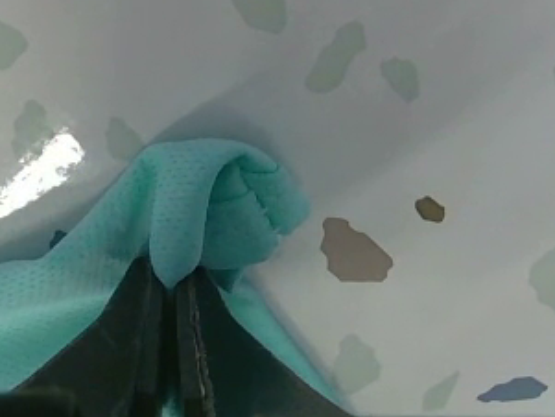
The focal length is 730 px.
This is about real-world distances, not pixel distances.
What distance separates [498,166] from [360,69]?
0.116ft

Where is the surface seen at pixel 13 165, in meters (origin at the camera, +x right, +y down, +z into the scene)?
(-0.050, -0.008, 0.132)

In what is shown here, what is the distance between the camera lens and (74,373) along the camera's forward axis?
85 millimetres

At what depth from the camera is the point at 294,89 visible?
129 mm

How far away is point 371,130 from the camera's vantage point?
0.445 feet

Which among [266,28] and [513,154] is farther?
[513,154]

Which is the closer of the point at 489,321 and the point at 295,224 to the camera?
the point at 295,224

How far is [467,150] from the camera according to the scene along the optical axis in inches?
5.53

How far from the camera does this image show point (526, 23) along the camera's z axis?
4.95 inches

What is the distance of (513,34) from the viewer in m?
0.127

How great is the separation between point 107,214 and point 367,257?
5.5 cm

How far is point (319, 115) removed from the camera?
13.2 cm

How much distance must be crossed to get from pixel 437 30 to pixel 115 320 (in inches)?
2.80

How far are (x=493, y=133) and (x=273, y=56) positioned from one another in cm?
4.4

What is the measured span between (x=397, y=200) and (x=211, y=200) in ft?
0.120

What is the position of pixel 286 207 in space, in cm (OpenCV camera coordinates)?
(0.1, 0.0, 14.3)

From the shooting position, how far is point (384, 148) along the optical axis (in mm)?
138

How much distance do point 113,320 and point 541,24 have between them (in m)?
0.085

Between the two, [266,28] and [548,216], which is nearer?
[266,28]

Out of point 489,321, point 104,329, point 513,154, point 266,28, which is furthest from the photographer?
point 489,321

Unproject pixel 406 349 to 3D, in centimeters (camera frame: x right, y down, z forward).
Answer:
(2.9, 3.2, 17.3)

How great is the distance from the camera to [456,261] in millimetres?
157

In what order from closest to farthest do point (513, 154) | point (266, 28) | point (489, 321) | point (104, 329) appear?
point (104, 329) < point (266, 28) < point (513, 154) < point (489, 321)
